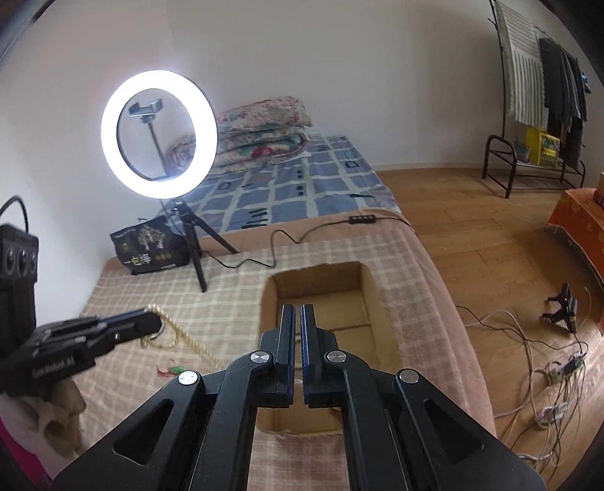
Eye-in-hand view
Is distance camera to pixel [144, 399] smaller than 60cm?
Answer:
Yes.
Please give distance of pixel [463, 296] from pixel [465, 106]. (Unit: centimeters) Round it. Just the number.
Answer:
151
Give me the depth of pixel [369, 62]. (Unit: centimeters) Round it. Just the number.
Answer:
108
